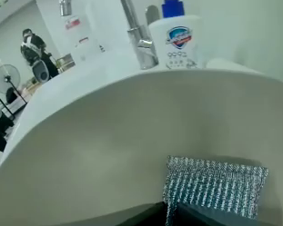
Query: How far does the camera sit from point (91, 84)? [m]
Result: 0.526
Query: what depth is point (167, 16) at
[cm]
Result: 17.4
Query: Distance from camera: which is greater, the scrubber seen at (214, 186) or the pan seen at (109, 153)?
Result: pan
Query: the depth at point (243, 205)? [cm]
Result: 7.8
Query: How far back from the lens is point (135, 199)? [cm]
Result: 12.9
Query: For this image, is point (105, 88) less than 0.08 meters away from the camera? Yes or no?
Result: no
